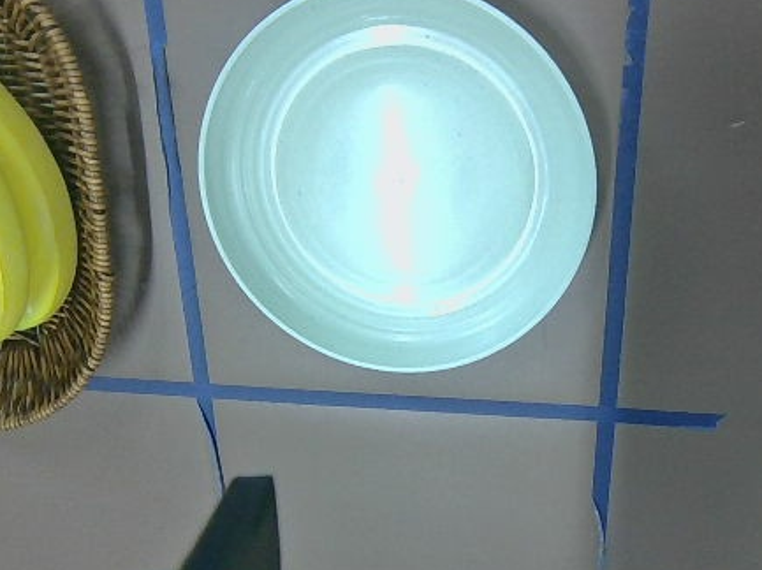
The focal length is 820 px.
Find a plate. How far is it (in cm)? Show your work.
Pixel: (400, 173)
Edges: (199, 174), (595, 174)
Apparent size = 595 - 199 = 396 px
Physical size ≈ 19.7 cm
Depth = focal length × physical size / apparent size = 820 × 19.7 / 396 = 40.8 cm
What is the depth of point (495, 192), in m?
0.41
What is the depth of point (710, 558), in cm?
48.7
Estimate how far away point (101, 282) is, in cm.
42.4
